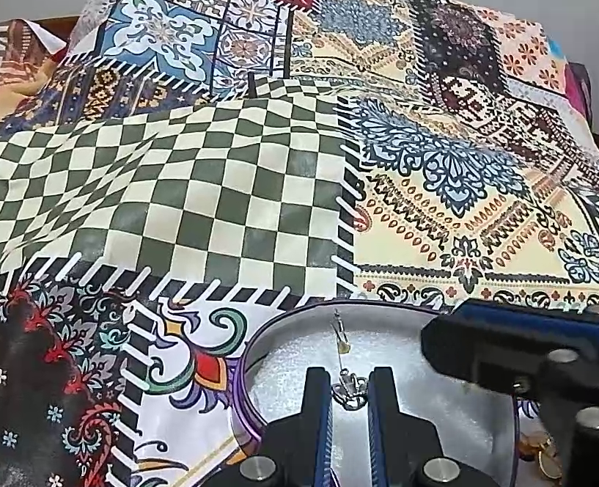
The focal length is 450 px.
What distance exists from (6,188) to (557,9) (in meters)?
1.677

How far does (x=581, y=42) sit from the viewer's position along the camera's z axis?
1.330 meters

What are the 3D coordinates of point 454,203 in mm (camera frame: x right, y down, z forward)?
(82, -22, 228)

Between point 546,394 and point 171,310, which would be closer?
point 546,394

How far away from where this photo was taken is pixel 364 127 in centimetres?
26.3

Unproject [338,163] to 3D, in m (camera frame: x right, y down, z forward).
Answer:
(0.019, -0.040, 0.222)

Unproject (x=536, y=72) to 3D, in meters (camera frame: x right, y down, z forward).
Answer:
(0.366, -0.278, 0.607)

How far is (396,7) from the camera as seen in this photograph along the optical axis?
0.584m

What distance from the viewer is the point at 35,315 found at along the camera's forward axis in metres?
0.152

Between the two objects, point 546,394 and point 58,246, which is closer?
point 546,394

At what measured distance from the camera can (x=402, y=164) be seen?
23.1 cm

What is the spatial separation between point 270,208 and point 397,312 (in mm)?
79

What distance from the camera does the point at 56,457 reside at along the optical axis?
0.450 ft

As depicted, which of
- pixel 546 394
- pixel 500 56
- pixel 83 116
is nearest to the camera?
pixel 546 394

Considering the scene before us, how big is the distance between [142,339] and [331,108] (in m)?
0.183

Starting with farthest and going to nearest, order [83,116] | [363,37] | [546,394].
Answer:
[363,37] > [83,116] > [546,394]

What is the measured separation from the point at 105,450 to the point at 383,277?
0.138 m

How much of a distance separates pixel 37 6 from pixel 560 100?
4.982 ft

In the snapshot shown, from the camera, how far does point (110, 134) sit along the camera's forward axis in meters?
0.247

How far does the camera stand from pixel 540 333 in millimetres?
103

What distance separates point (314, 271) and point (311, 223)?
2.3 cm

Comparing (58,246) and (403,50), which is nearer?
(58,246)

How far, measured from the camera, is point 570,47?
1351mm
